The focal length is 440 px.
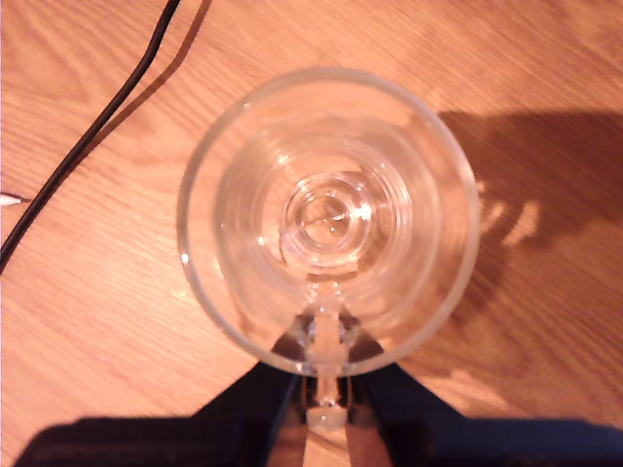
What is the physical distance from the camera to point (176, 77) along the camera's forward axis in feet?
0.691

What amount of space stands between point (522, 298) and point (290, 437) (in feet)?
0.483

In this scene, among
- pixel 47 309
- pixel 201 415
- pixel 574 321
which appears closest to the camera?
pixel 201 415

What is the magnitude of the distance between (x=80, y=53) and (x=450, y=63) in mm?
175

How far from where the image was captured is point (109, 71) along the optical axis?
0.213 m

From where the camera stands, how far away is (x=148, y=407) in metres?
0.217

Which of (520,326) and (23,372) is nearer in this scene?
(520,326)

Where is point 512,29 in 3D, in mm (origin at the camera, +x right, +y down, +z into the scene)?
(86, -91, 198)

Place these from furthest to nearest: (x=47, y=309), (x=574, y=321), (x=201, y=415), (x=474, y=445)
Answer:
(x=47, y=309) → (x=574, y=321) → (x=201, y=415) → (x=474, y=445)

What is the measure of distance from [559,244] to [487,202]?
36mm

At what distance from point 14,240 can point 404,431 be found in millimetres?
223

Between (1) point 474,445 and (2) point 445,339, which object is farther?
(2) point 445,339

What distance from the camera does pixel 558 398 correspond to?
0.658 ft

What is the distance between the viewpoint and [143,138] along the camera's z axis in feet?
0.698

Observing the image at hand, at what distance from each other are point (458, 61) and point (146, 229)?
0.541ft

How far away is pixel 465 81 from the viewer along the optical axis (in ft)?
0.656

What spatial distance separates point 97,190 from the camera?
0.707 feet

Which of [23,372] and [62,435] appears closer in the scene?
[62,435]

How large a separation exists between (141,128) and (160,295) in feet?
0.264

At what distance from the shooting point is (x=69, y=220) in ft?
0.712

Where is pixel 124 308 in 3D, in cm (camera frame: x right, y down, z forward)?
(-9.4, 3.7, 21.6)

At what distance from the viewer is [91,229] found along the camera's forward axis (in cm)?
21.6

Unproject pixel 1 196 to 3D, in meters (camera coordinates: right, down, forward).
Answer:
(-0.155, -0.018, 0.219)
